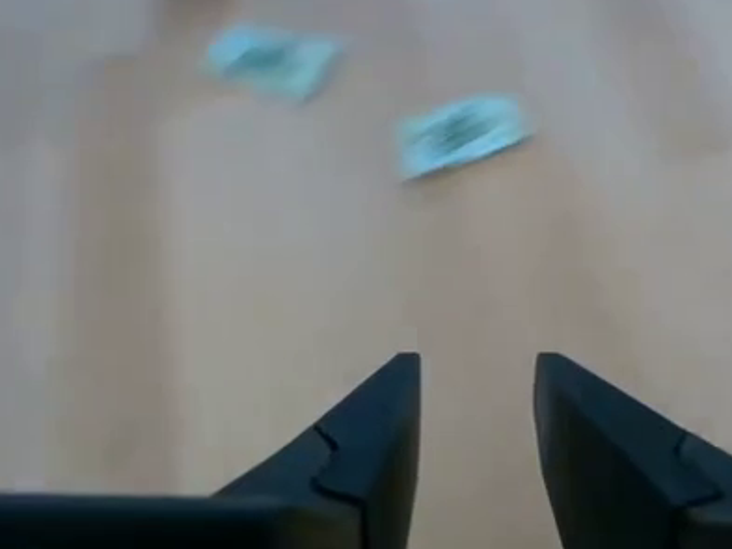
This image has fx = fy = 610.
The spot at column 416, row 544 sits 230 mm from the camera.
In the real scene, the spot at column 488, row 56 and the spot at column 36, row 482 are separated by 296 mm, point to point.
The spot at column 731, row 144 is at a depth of 300 mm.
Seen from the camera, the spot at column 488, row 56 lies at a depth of 329 mm.
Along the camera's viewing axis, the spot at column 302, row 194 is 298 mm out.
